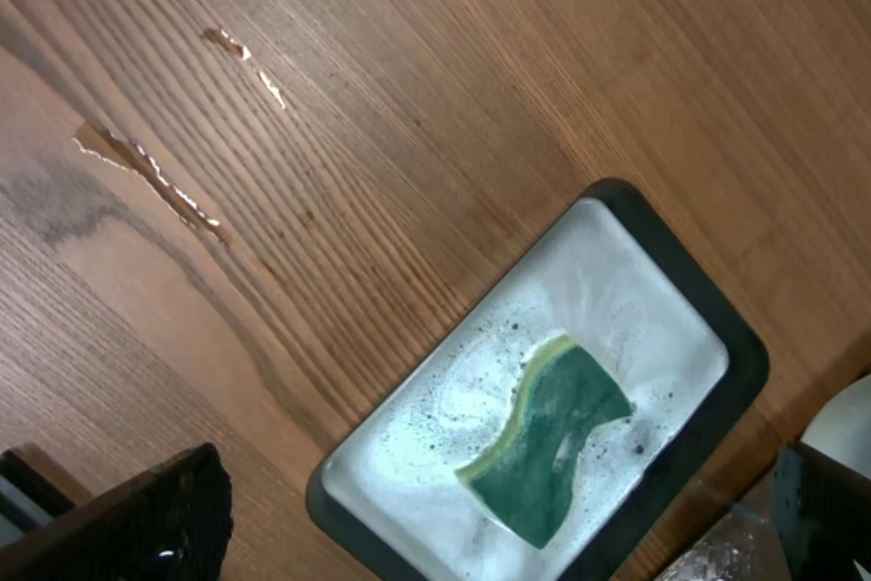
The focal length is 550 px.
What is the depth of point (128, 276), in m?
0.300
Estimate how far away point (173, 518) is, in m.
0.081
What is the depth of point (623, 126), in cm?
38.5
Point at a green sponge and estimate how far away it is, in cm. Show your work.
Location: (569, 398)
Opposite edges: (497, 515), (597, 364)
Size in pixels = √((597 - 497)² + (515 - 364)²) = 181 px
Actual size ≈ 12.0 cm
Depth = focal length · actual size / size in pixels = 550 · 12.0 / 181 = 36.5 cm
